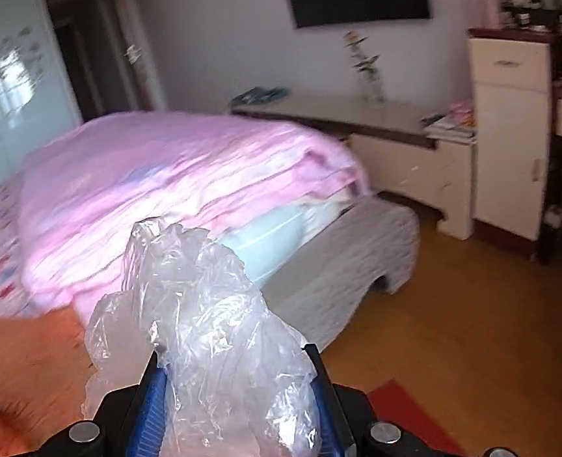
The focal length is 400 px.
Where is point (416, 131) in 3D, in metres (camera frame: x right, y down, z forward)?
(0.532, -0.379, 1.473)

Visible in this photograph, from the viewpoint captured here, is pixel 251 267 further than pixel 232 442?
Yes

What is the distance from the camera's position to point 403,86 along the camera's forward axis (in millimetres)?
1819

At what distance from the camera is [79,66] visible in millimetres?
3510

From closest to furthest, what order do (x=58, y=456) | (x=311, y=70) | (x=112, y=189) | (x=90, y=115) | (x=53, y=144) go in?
(x=58, y=456), (x=112, y=189), (x=53, y=144), (x=311, y=70), (x=90, y=115)

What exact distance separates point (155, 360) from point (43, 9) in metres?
3.963

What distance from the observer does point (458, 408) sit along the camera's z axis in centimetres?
85.2

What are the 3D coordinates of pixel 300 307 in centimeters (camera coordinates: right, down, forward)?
(4.8, 19.1, 96.4)

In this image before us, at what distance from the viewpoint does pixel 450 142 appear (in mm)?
1338

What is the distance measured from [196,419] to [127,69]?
4.145 m

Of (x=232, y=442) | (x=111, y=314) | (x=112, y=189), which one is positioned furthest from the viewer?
(x=112, y=189)

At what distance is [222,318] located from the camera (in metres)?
0.113

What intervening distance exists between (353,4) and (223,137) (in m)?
1.192

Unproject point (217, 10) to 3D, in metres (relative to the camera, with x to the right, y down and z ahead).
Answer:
(-0.433, -1.664, 2.694)

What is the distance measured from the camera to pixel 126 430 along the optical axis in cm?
7.5

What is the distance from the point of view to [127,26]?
3.466 m

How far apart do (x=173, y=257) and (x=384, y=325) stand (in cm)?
111.2

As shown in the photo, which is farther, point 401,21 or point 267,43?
point 267,43

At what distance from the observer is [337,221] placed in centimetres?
113.5

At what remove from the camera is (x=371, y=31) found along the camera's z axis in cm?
179.9

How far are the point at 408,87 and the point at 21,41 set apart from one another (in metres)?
3.211

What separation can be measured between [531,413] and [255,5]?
2.608 metres

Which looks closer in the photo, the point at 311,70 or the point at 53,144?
the point at 53,144
